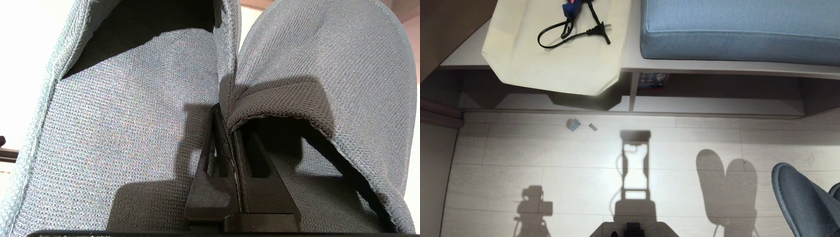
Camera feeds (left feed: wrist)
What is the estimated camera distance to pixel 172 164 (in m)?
0.097

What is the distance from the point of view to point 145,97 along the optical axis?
0.346 ft

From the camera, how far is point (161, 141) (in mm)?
99

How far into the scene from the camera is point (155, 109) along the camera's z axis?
10.5cm
